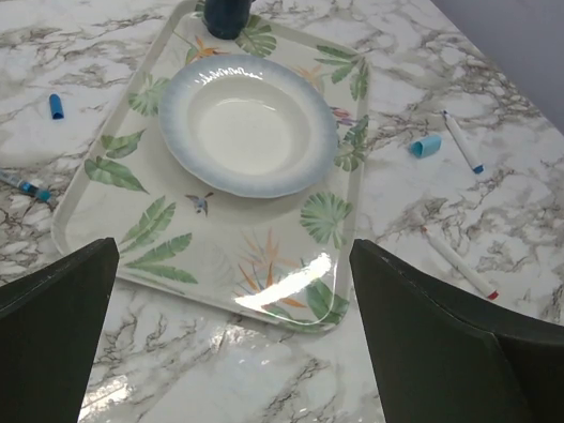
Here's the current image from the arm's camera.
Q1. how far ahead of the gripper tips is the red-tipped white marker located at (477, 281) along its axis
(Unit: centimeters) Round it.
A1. 15 cm

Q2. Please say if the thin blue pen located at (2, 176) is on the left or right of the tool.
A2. Left

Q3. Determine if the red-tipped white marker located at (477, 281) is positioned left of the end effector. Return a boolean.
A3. False

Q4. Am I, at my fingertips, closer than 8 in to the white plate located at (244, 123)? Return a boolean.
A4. False

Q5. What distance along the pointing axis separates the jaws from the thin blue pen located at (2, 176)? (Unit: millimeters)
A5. 213 mm

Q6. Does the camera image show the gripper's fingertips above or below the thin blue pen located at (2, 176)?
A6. Below

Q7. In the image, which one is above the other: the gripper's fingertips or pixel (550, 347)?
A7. The gripper's fingertips

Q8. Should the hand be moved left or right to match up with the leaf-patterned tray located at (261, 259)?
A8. Right

